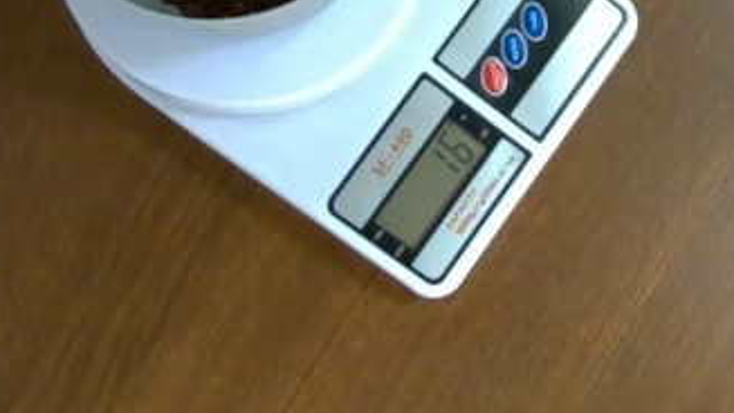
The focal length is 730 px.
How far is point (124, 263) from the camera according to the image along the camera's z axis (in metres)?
0.32

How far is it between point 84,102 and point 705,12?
10.80 inches

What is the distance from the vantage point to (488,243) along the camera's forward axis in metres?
0.30

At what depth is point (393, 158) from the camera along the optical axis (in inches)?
11.68

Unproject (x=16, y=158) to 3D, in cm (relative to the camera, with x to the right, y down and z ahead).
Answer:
(-14.5, -2.0, 33.1)

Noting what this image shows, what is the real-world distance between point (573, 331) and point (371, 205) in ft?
0.34

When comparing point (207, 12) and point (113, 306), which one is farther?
point (113, 306)

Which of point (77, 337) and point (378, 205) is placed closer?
point (378, 205)

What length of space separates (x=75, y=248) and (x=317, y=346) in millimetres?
109

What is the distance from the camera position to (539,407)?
301 mm

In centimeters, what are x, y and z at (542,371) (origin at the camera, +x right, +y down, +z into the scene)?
(7.5, 7.1, 30.3)

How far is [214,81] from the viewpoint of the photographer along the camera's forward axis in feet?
0.93

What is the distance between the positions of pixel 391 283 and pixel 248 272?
0.06 m

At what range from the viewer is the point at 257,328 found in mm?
315

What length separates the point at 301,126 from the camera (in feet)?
0.97

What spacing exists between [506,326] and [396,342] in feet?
0.15

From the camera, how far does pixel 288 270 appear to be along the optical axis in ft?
1.04

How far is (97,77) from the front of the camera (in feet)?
1.09

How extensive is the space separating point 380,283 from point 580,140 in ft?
0.35

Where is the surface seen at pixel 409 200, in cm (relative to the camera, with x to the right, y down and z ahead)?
(1.8, -0.2, 29.6)
